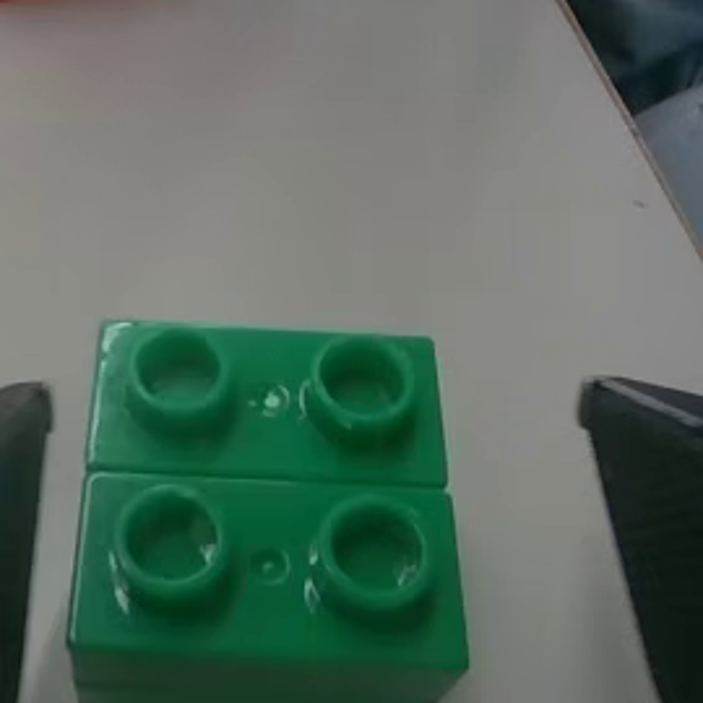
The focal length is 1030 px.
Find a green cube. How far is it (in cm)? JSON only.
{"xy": [266, 615], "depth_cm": 8.9}
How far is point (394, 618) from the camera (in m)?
0.09
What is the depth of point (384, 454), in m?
0.10
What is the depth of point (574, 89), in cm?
17.8
